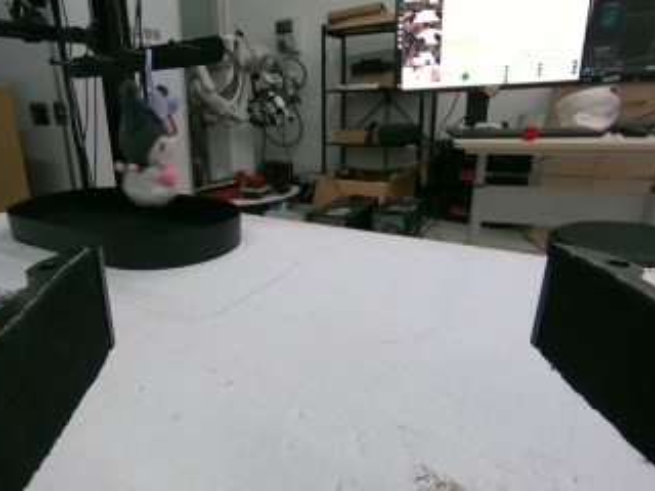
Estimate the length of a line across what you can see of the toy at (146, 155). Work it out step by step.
Physical size ≈ 12.3 cm
Edges: (144, 205), (149, 91)
Size in the image = √((149 - 144)² + (205 - 91)²) = 114 px
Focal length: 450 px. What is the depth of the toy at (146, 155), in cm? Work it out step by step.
Depth = focal length · physical size / size in the image = 450 · 12.3 / 114 = 48.6 cm
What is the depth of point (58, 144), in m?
2.103
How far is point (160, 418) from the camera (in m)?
0.205
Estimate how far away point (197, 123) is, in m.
2.991
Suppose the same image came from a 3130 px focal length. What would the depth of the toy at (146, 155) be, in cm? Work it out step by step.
Depth = focal length · physical size / size in the image = 3130 · 12.3 / 114 = 337.7 cm
